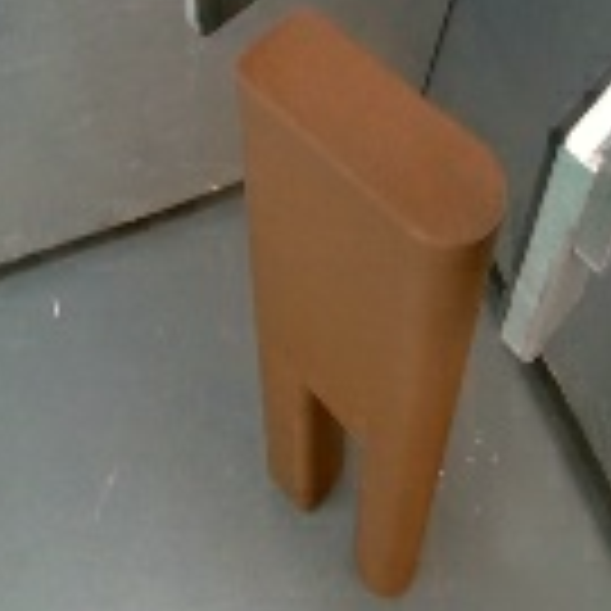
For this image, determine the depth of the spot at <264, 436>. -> Roughly 28 centimetres from the viewpoint.
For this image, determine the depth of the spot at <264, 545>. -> Roughly 26 centimetres from the viewpoint.
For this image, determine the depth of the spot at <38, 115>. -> Roughly 31 centimetres from the viewpoint.
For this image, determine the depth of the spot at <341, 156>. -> Roughly 14 centimetres from the viewpoint.
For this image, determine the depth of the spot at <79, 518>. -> Roughly 27 centimetres from the viewpoint.
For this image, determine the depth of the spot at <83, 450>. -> Roughly 28 centimetres from the viewpoint.
